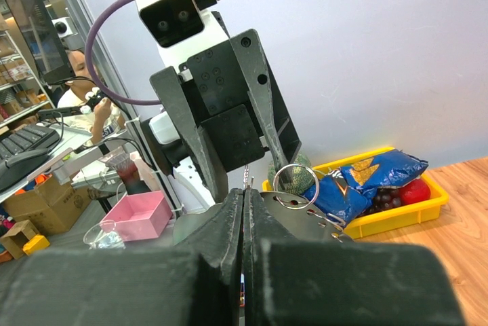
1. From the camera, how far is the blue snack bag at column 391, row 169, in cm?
60.8
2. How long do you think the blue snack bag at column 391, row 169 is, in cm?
15.3
